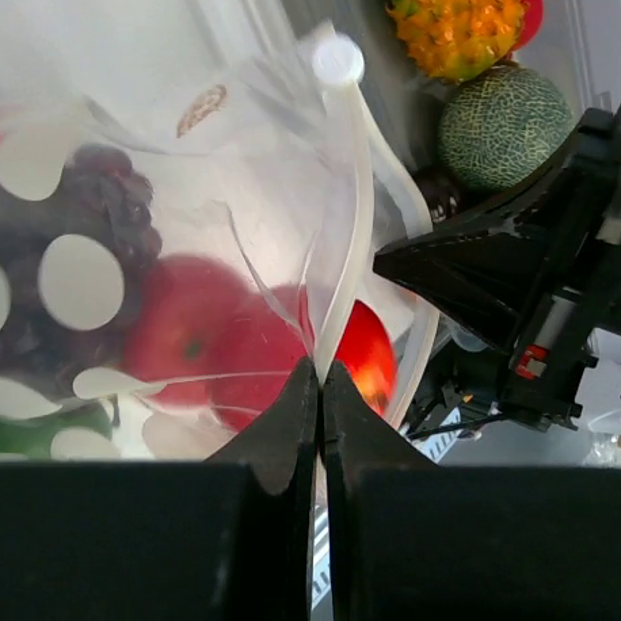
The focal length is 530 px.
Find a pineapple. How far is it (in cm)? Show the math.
Pixel: (457, 18)
Opposite edges: (397, 26), (521, 26)
Size in the image = 521 - 397 = 124 px
Physical size: about 9.9 cm
Depth = focal length * physical size / size in the image = 530 * 9.9 / 124 = 42.3 cm
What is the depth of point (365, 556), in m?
0.034
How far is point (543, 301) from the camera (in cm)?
21.2
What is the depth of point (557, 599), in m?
0.029
